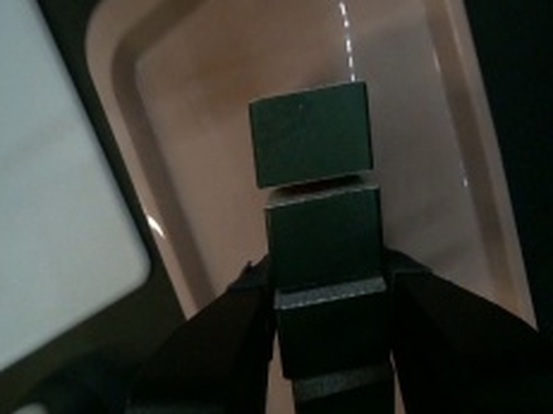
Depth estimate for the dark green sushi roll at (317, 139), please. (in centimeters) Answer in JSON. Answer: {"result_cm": 10.1}
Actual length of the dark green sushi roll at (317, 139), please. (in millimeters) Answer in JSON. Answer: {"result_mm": 31}
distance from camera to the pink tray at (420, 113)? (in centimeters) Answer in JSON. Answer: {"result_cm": 17.7}
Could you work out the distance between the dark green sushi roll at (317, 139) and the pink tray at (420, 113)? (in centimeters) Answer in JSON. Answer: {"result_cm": 9.4}
